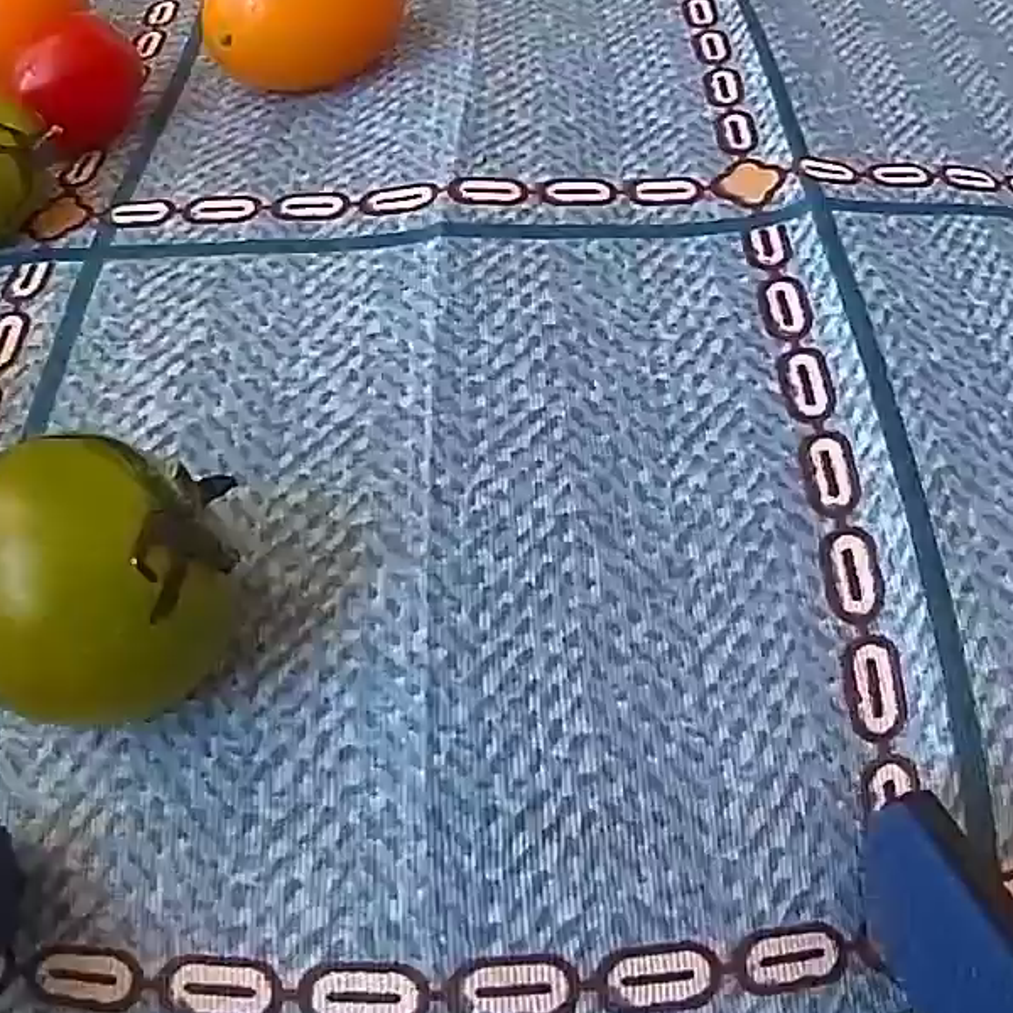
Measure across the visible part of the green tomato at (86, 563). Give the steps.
True size ≈ 3.1 cm
Opposite edges: (79, 722), (92, 436)
Apparent size = √((92 - 79)² + (722 - 436)²) = 286 px
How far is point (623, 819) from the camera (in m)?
0.113
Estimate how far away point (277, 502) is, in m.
0.140
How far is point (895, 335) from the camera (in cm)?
15.4
